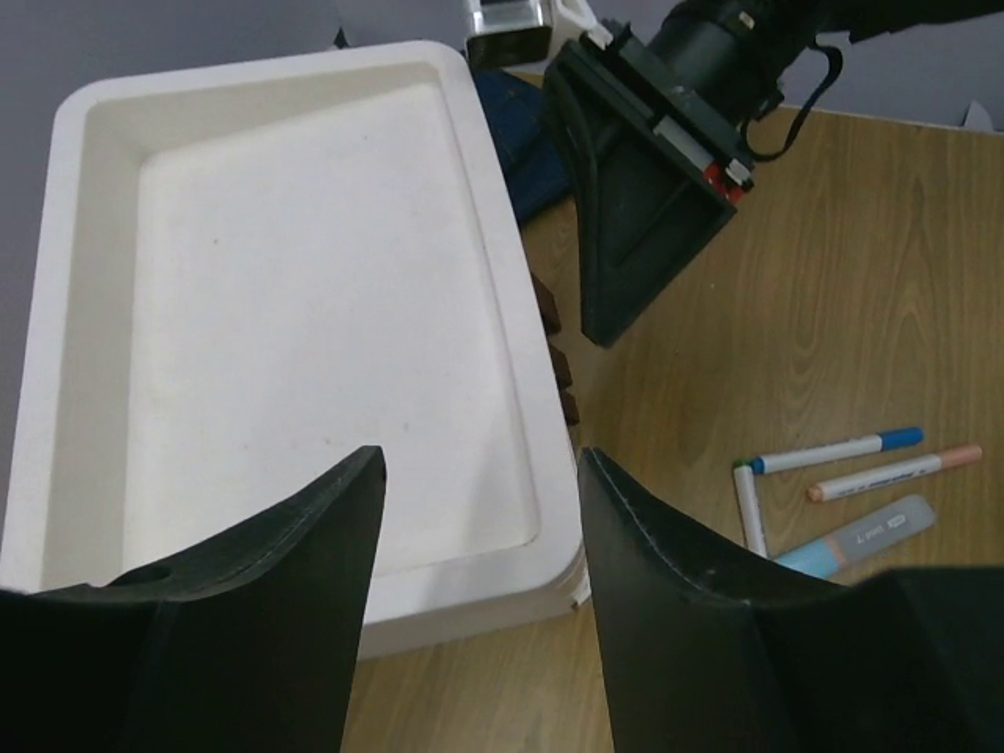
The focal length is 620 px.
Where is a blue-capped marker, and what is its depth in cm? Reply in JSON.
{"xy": [901, 438], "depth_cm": 44.1}
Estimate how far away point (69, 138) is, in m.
0.267
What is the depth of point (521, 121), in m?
0.578
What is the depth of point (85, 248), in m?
0.252
